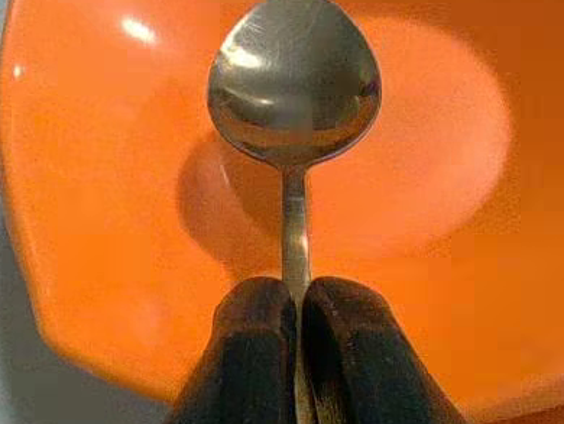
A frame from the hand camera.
[request] Which is at less depth: the point at (417, 262) or the point at (19, 116)?
[reply] point at (19, 116)
[request] Which is at less depth: the point at (485, 47) or the point at (543, 366)?
[reply] point at (543, 366)
[request] How far back from the lens is the point at (126, 204)? (Unit: inches) Round it.
[reply] 6
[request] Need depth of the point at (356, 49) from the camera. (Unit: inches) Round it.
[reply] 6
[request] Estimate the distance from the camera to the point at (255, 229). (Unit: inches) Round it.
[reply] 6
[request] How far from the point at (417, 262) is the point at (126, 204)? (Unit: inches) Round it.
[reply] 3
[request] Please compute the straight-line distance between the point at (19, 116) and the point at (543, 366). (Unit: inches) Round it.
[reply] 4
